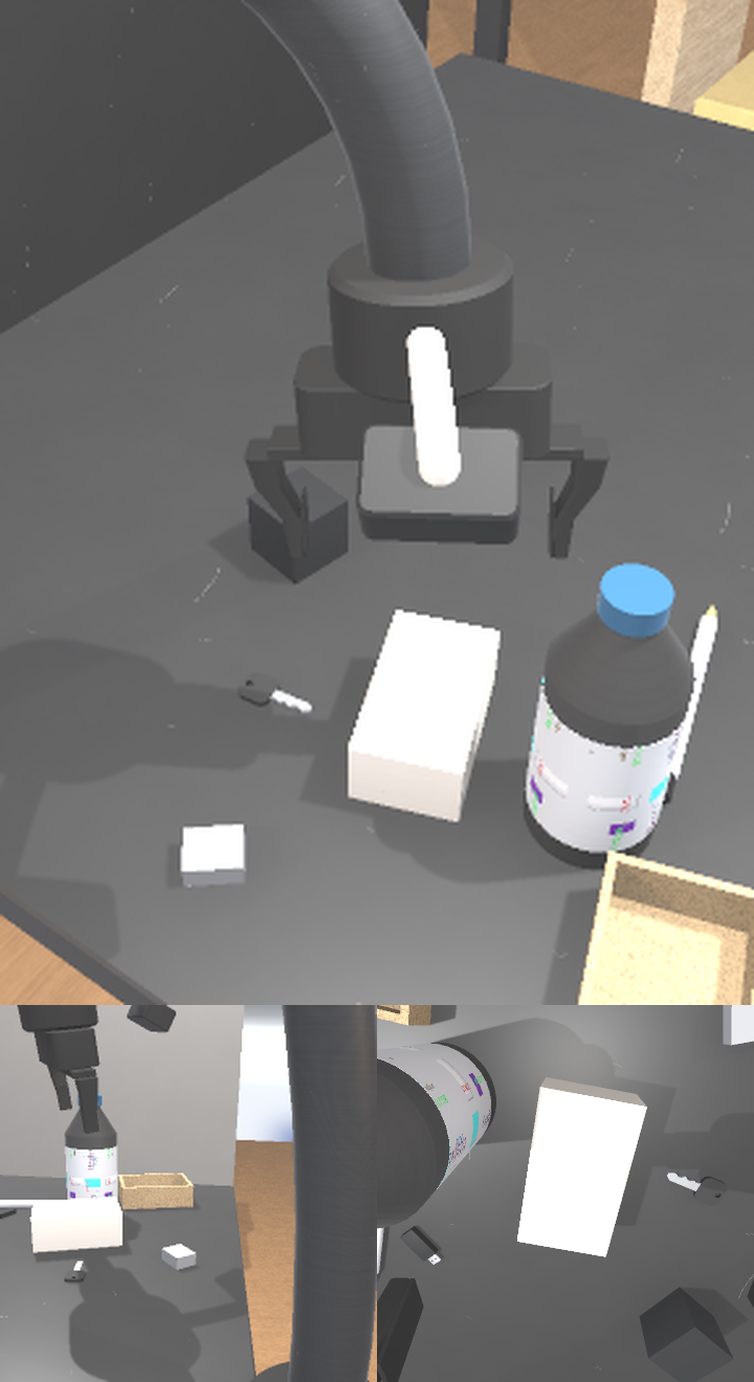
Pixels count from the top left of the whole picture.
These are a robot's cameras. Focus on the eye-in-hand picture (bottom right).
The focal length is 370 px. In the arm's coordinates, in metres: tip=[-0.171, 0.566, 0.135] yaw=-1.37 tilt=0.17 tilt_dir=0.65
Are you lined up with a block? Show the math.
Block: at (578, 1165)
Going straight down, the gripper lands at: (583, 1174)
Offset right in the picture ≈ -0.002 m
Offset up in the picture ≈ 0.005 m
Picture right, in the arm's axes = (cos(yaw), sin(yaw)) = (cos(-1.37), sin(-1.37)) = (0.199, -0.980)
Picture up, in the arm's axes = (-sin(yaw), cos(yaw)) = (0.980, 0.199)
Move = offset right × picture right + offset up × picture up = -0.002 × (0.199, -0.980) + 0.005 × (0.980, 0.199) = (0.005, 0.003) m
Goal = tip + move = (-0.171, 0.566) + (0.005, 0.003) = (-0.166, 0.569) m
Distance to move = √(0.005² + 0.003²) = 0.006 m
Lined up (within 0.02 m)? 0.006 < 0.02, so yes
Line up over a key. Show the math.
Key: at (702, 1188)
Going straight down, the gripper lands at: (583, 1174)
Offset right in the picture ≈ 0.081 m
Offset up in the picture ≈ -0.026 m
Picture right, in the arm's axes = (cos(yaw), sin(yaw)) = (cos(-1.37), sin(-1.37)) = (0.199, -0.980)
Picture up, in the arm's axes = (-sin(yaw), cos(yaw)) = (0.980, 0.199)
Move = offset right × picture right + offset up × picture up = 0.081 × (0.199, -0.980) + (-0.026) × (0.980, 0.199) = (-0.009, -0.085) m
Goal = tip + move = (-0.171, 0.566) + (-0.009, -0.085) = (-0.180, 0.481) m
Distance to move = √((-0.009)² + (-0.085)²) = 0.085 m
Already lined up (within 0.02 m)? 0.085 ≥ 0.02, so no
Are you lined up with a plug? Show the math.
Plug: at (420, 1245)
Going straight down, the gripper lands at: (583, 1174)
Offset right in the picture ≈ -0.119 m
Offset up in the picture ≈ -0.071 m
Picture right, in the arm's axes = (cos(yaw), sin(yaw)) = (cos(-1.37), sin(-1.37)) = (0.199, -0.980)
Picture up, in the arm's axes = (-sin(yaw), cos(yaw)) = (0.980, 0.199)
Move = offset right × picture right + offset up × picture up = -0.119 × (0.199, -0.980) + (-0.071) × (0.980, 0.199) = (-0.093, 0.102) m
Goal = tip + move = (-0.171, 0.566) + (-0.093, 0.102) = (-0.264, 0.668) m
Distance to move = √((-0.093)² + 0.102²) = 0.138 m
Lined up (within 0.02 m)? 0.138 ≥ 0.02, so no
